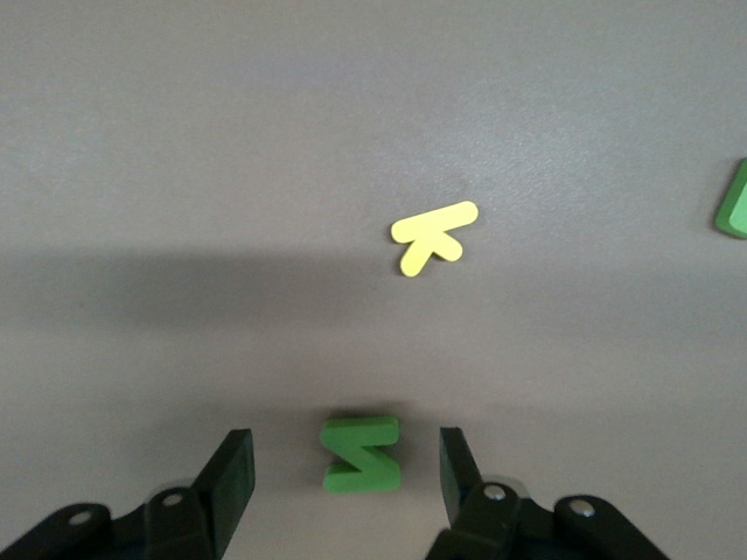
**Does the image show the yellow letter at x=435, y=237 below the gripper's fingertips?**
No

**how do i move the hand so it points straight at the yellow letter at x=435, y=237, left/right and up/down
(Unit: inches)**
Right by 1.3 inches, up by 3.0 inches

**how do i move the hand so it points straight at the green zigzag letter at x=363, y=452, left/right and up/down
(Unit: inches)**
Right by 0.2 inches, down by 0.4 inches

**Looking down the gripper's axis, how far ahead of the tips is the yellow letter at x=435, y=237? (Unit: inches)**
Roughly 0.7 inches

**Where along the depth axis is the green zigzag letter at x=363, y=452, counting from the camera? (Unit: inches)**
Roughly 7.2 inches

